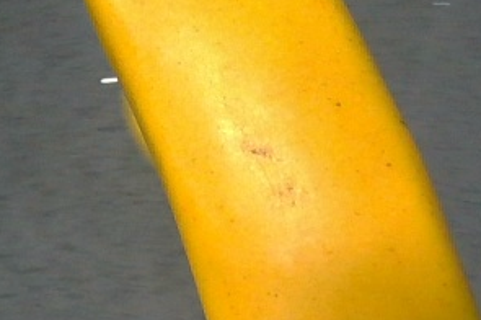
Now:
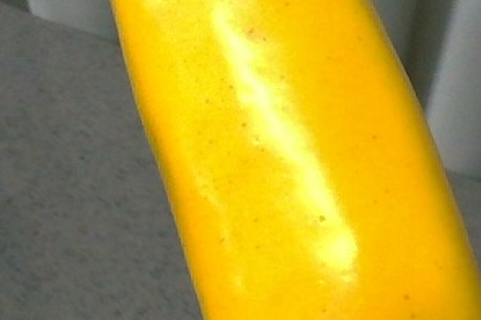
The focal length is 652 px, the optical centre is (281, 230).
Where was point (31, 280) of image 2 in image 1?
[47, 57]
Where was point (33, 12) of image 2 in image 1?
out of view
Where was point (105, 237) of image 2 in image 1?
hidden
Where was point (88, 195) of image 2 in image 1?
out of view
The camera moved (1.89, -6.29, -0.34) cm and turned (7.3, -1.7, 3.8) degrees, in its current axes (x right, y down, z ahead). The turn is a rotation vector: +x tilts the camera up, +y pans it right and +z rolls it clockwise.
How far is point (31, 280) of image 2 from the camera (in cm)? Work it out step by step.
Match in image 1: (47, 57)
Lens distortion: small
With the camera's turn undone = (47, 57) rotated by (-7.3, 1.7, -3.8) degrees = (66, 159)
Parallax in y = 159 − 280 = -121 px
Pixels from centre = 159 − 230 = -71 px
Depth = (focal length × move down − pixels from centre × move ahead) ÷ parallax = (652 × (-6.29) − (-71) × (-0.34)) ÷ (-121) = (-4101.08 − 24.14) ÷ (-121) = -4125.22 ÷ (-121) = 34.1 cm
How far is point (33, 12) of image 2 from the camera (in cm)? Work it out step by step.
Match in image 1: out of view, so can't triangulate
Depth ≈ 50.5 cm
